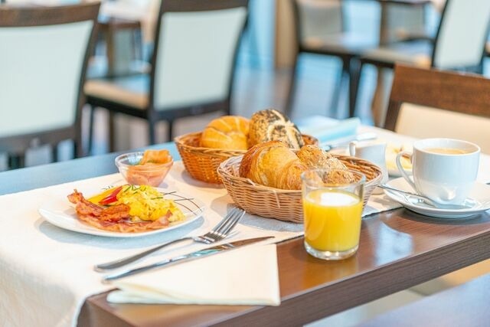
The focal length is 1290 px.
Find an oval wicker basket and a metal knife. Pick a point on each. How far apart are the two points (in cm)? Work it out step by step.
Oval wicker basket: at (280, 197), depth ≈ 159.8 cm
Metal knife: at (186, 257), depth ≈ 150.3 cm
Offset in the image plane ≈ 13.1 cm
Depth offset = 159.8 - 150.3 = 9.5 cm
Distance = √(offset in the image plane² + depth offset²) = √(13.1² + 9.5²) = 16.2 cm
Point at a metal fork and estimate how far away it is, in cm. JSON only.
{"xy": [203, 238], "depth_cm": 157.2}
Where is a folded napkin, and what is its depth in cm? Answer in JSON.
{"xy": [208, 281], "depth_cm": 142.9}
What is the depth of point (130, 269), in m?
1.470
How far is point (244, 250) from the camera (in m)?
1.519
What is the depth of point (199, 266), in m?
1.466
